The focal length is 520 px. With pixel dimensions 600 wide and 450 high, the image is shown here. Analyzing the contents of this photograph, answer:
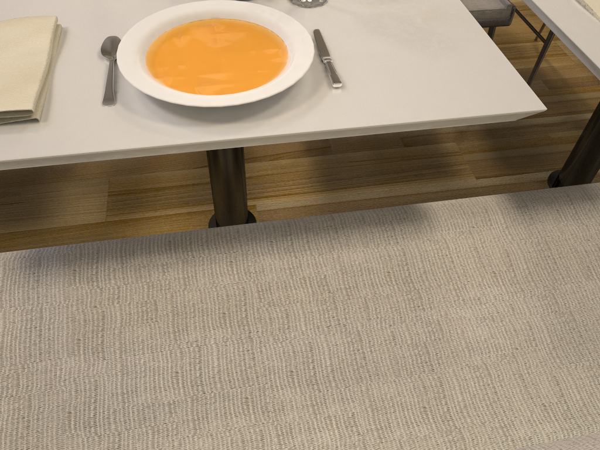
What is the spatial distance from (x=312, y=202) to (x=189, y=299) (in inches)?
34.4

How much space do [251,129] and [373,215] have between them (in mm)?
330

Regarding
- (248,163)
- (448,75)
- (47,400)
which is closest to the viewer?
(47,400)

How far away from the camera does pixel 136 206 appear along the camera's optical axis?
167cm

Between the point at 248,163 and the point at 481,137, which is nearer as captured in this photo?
the point at 248,163

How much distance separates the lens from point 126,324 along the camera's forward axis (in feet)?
2.78

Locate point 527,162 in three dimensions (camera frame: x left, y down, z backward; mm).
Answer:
(-817, -148, -1869)

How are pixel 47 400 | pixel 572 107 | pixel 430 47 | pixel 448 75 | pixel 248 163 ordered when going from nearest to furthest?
pixel 47 400, pixel 448 75, pixel 430 47, pixel 248 163, pixel 572 107

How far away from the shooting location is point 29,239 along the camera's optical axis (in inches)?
61.5

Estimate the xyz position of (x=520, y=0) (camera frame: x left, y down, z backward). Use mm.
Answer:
(-1147, -1058, -2707)

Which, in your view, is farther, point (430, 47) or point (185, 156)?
point (185, 156)

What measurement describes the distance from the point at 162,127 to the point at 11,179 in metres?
1.23

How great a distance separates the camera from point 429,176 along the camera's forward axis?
180cm

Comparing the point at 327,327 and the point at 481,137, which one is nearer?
the point at 327,327

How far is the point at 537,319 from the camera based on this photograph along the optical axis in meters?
0.90

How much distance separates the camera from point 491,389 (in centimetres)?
84

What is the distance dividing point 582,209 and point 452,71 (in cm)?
40

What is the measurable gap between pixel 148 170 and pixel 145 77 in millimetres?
1024

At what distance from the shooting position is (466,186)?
5.82 feet

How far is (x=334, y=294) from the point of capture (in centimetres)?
90

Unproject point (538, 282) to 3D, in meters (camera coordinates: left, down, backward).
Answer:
(-0.43, 0.14, -0.94)

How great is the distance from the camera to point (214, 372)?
0.82 m

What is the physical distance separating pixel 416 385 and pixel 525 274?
296 mm
